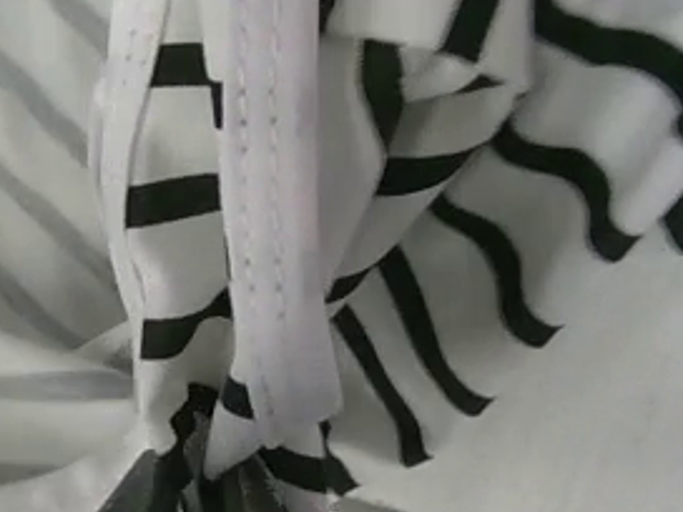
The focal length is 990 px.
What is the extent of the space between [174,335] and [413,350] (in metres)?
0.05

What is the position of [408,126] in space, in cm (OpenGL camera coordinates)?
(0.8, 1.6, -13.1)

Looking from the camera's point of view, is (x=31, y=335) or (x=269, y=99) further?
(x=31, y=335)

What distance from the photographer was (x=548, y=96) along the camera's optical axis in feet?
0.45

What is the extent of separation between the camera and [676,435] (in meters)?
0.17

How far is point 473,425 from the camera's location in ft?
0.60

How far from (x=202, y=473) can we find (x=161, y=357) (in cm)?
1.7

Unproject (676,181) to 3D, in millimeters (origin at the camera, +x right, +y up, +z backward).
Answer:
(42, 9, -131)

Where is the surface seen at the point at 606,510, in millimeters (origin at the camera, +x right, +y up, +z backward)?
(47, -46, -179)

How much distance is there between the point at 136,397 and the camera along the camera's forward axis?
14.5 centimetres

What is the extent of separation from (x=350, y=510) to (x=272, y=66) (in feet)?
0.37

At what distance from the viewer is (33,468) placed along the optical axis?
0.16 m

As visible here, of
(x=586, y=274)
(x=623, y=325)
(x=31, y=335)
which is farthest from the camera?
(x=31, y=335)

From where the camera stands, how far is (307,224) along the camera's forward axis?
114 millimetres

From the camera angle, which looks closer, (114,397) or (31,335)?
(114,397)

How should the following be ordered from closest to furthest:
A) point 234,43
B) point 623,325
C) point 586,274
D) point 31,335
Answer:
point 234,43 < point 586,274 < point 623,325 < point 31,335

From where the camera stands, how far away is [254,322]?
0.12 meters

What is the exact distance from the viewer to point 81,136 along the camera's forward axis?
7.32 inches

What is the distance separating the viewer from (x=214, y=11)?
0.349 feet

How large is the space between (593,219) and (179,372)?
61 mm

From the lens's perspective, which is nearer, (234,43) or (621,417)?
(234,43)

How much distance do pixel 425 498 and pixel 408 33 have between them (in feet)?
0.34
